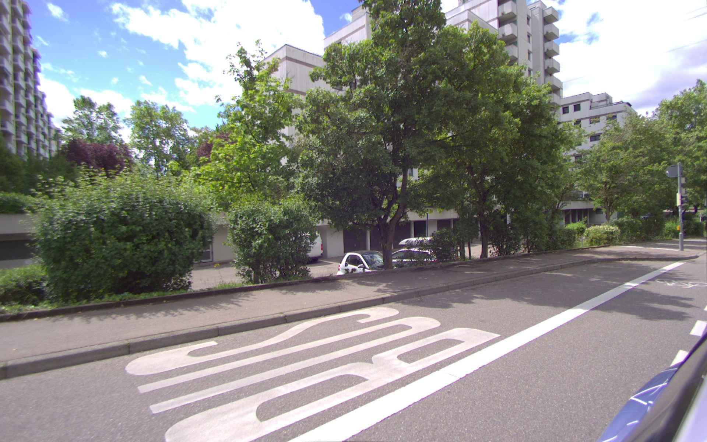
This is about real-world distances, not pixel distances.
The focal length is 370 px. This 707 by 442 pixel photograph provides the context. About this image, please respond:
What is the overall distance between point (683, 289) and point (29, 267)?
1285cm

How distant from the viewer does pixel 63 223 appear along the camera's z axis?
18.3 feet

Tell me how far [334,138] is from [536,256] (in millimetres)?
9387

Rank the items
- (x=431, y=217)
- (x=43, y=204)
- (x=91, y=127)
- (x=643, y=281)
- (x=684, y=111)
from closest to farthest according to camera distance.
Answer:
(x=43, y=204) → (x=643, y=281) → (x=431, y=217) → (x=684, y=111) → (x=91, y=127)

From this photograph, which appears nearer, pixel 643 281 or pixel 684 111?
pixel 643 281

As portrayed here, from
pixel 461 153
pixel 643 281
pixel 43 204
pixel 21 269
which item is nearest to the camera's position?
pixel 43 204

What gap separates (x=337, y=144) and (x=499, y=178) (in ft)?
22.6

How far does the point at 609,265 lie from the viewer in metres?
12.1

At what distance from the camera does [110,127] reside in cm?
6933

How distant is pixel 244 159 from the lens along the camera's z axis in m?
10.3

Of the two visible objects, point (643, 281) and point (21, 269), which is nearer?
point (21, 269)

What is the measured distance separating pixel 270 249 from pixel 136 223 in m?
2.47

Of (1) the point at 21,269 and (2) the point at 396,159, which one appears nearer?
(1) the point at 21,269

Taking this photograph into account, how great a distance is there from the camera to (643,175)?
21071mm

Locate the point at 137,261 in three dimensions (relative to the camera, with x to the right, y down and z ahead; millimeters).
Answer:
(-3515, 720, 6069)

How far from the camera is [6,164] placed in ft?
90.0

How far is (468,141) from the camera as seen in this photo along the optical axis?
10.8 metres

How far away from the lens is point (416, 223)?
3431 centimetres

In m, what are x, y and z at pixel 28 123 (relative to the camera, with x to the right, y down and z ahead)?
(-57.93, -16.17, 66.17)

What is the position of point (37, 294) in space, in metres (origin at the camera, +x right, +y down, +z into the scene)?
(-4.76, 1.15, 5.59)

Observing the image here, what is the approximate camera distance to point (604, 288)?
26.2ft

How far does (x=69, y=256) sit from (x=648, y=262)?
16.5m

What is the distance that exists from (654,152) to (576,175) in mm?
12863
